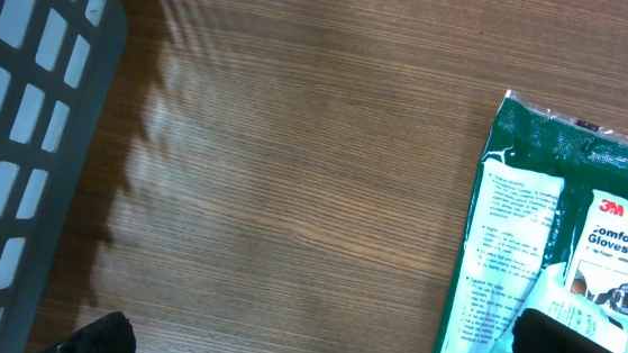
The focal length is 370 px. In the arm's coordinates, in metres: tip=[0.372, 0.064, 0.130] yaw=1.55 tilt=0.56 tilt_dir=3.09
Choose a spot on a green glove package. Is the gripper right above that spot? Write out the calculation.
Green glove package: pixel (574, 209)
Where the gripper would land: (320, 277)
Offset right in the image ≈ 0.162 m
Offset up in the image ≈ 0.044 m
Image right, in the arm's axes = (cos(yaw), sin(yaw)) = (cos(1.55), sin(1.55)) = (0.021, 1.000)
Image up, in the arm's axes = (-sin(yaw), cos(yaw)) = (-1.000, 0.021)
Move = offset right × image right + offset up × image up = 0.162 × (0.021, 1.000) + 0.044 × (-1.000, 0.021) = (-0.041, 0.163) m
Goal = tip + move = (0.372, 0.064) + (-0.041, 0.163) = (0.331, 0.227) m
Distance to move = √((-0.041)² + 0.163²) = 0.168 m
Lined up (within 0.02 m)? 0.168 ≥ 0.02, so no
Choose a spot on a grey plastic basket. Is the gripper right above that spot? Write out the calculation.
Grey plastic basket: pixel (43, 44)
Where the gripper would land: (320, 277)
Offset right in the image ≈ -0.128 m
Offset up in the image ≈ 0.112 m
Image right, in the arm's axes = (cos(yaw), sin(yaw)) = (cos(1.55), sin(1.55)) = (0.021, 1.000)
Image up, in the arm's axes = (-sin(yaw), cos(yaw)) = (-1.000, 0.021)
Move = offset right × image right + offset up × image up = -0.128 × (0.021, 1.000) + 0.112 × (-1.000, 0.021) = (-0.115, -0.126) m
Goal = tip + move = (0.372, 0.064) + (-0.115, -0.126) = (0.257, -0.062) m
Distance to move = √((-0.115)² + (-0.126)²) = 0.171 m
Lined up (within 0.02 m)? 0.171 ≥ 0.02, so no
